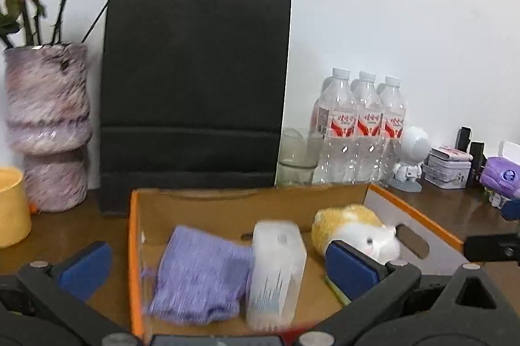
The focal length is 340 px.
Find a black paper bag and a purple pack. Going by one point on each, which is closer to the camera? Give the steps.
Black paper bag: at (194, 71), depth ≈ 44.6 cm
Purple pack: at (502, 175), depth ≈ 53.5 cm
Compare the depths: 44.6 < 53.5
Answer: black paper bag
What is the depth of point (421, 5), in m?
0.593
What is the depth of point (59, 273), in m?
0.101
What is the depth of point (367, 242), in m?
0.328
